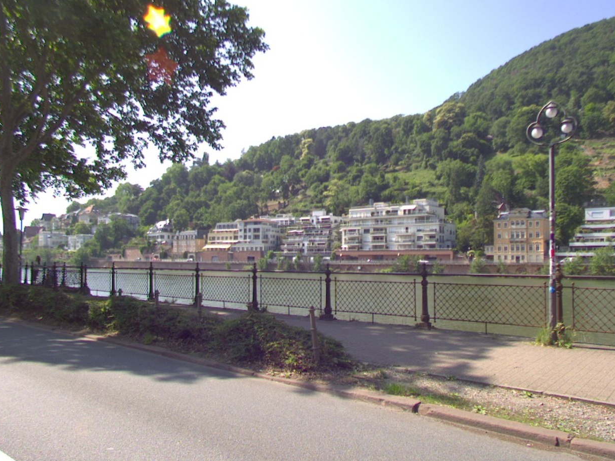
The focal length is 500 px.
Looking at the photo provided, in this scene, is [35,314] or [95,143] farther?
[95,143]

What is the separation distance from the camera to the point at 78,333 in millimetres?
10368

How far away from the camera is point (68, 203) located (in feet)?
106

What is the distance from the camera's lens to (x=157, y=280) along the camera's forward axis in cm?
1641

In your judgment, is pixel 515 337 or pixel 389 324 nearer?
pixel 515 337

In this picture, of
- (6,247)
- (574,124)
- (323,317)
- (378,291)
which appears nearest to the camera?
(574,124)

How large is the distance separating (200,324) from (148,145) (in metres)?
17.6

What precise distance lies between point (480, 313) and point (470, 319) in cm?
22

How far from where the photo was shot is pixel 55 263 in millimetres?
21560

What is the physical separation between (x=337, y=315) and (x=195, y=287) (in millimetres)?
5191

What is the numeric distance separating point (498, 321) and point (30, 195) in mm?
40429

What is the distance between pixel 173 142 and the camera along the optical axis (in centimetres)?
2343

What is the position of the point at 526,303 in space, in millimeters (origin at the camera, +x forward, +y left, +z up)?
(8995, -3889, -1269)

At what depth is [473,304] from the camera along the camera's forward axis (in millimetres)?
9568

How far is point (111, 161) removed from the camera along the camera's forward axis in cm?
2917

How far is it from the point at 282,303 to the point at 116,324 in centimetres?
428

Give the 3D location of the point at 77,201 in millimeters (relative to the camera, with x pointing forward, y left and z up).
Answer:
(32960, 15327, 1843)

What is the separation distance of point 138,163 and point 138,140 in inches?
43.8

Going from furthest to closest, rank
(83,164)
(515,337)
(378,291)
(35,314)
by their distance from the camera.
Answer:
(83,164), (35,314), (378,291), (515,337)

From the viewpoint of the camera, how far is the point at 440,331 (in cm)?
982

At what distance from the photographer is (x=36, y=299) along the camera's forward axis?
12623 millimetres

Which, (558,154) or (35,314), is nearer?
(558,154)

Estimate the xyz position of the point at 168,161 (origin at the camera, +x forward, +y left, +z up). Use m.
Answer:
(23.89, 6.68, 3.23)
